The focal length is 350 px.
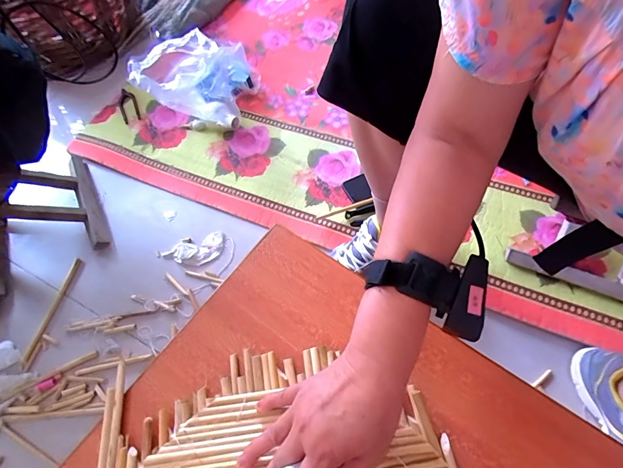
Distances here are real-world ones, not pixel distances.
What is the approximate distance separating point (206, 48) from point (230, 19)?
403 mm

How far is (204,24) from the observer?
1001 mm

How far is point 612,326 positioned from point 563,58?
22.62 inches

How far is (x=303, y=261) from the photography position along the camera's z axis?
44.3 cm

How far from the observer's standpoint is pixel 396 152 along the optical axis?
420 mm

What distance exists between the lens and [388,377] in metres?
0.28

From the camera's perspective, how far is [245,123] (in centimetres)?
85.5

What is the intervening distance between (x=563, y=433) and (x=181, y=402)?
14.90 inches

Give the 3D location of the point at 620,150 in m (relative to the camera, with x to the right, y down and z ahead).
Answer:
(0.196, -0.053, 0.222)

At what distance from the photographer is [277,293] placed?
424 millimetres

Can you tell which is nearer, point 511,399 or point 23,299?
point 511,399

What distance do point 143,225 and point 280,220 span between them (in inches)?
11.68

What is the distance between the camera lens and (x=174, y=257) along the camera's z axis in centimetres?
71.5

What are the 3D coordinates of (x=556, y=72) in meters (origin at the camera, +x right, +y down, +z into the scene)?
(0.157, -0.104, 0.224)

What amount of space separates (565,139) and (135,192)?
0.80m

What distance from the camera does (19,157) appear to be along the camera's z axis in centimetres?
49.2

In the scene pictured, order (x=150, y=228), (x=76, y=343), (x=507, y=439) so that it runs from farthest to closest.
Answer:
(x=150, y=228)
(x=76, y=343)
(x=507, y=439)

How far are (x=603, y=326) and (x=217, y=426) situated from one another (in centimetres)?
63.3

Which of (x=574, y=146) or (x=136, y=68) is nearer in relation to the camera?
(x=574, y=146)

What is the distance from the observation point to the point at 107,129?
865 millimetres

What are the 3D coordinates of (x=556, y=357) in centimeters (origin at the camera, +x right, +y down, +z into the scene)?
(40.3, 20.3, 57.5)

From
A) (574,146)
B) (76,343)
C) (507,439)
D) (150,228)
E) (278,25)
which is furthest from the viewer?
(278,25)
